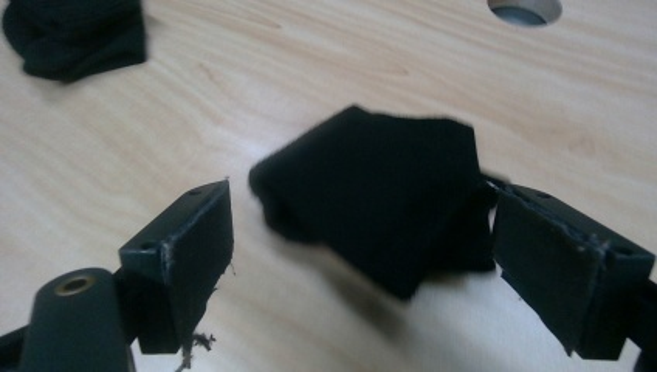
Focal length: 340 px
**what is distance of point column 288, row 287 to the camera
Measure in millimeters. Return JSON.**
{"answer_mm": 151}

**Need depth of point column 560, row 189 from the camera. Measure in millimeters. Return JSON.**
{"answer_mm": 168}

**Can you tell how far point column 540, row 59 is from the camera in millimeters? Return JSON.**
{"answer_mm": 213}

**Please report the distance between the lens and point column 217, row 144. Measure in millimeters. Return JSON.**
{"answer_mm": 192}

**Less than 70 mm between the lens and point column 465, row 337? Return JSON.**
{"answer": false}

